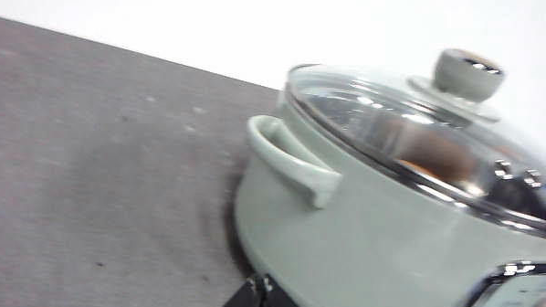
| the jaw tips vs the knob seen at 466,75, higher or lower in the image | lower |
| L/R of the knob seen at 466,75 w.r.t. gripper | right |
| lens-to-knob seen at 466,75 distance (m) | 0.273 |
